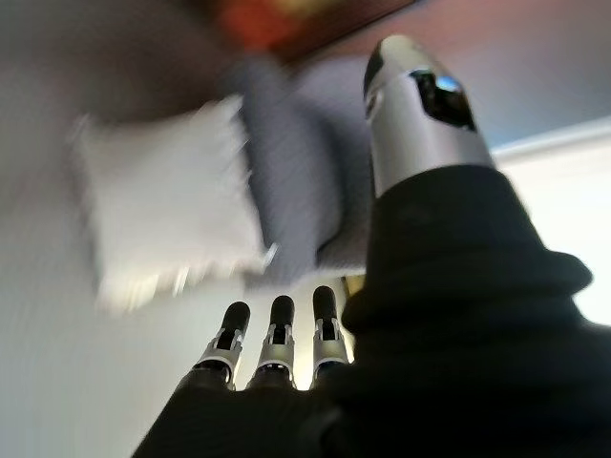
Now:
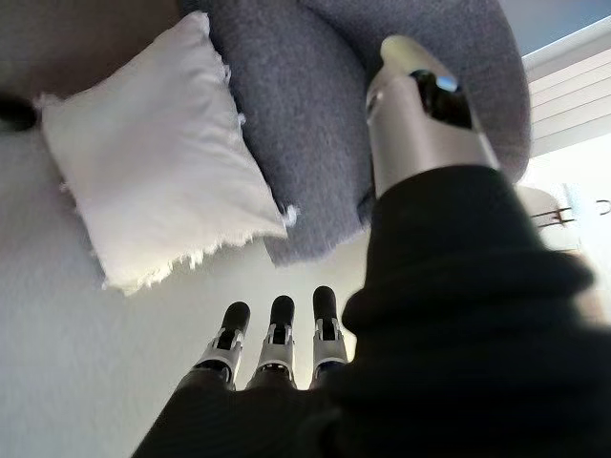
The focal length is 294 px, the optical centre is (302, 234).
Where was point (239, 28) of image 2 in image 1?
[262, 113]
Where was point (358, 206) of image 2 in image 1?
[317, 252]
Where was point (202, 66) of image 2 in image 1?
[229, 134]
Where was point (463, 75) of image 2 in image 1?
hidden
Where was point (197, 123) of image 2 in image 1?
[216, 172]
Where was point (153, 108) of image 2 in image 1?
[184, 154]
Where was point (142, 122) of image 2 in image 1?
[173, 162]
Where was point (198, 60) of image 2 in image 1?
[226, 129]
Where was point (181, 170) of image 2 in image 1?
[196, 203]
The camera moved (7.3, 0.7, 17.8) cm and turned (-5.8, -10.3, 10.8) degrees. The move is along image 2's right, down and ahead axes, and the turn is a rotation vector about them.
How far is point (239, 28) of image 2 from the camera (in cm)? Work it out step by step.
In image 1: (262, 113)
Lens distortion: small
Without the rotation = (262, 113) rotated by (5.8, 10.3, -10.8) degrees = (289, 84)
Parallax in y = 84 − 28 = 56 px
Pixels from centre = 84 − 234 = -150 px
Depth = (focal length × move down − pixels from centre × move ahead) ÷ parallax = (294 × 0.7 − (-150) × 17.8) ÷ 56 = (205.8 − (-2670)) ÷ 56 = 2875.8 ÷ 56 = 51.4 cm
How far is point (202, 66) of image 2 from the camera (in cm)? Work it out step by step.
In image 1: (229, 134)
Lens distortion: small
Without the rotation = (229, 134) rotated by (5.8, 10.3, -10.8) degrees = (261, 115)
Parallax in x = 261 − 202 = 59 px
Pixels from centre = 261 − 302 = -41 px
Depth = (focal length × move right − pixels from centre × move ahead) ÷ parallax = (294 × 7.3 − (-41) × 17.8) ÷ 59 = (2146.2 − (-729.8)) ÷ 59 = 2876 ÷ 59 = 48.7 cm
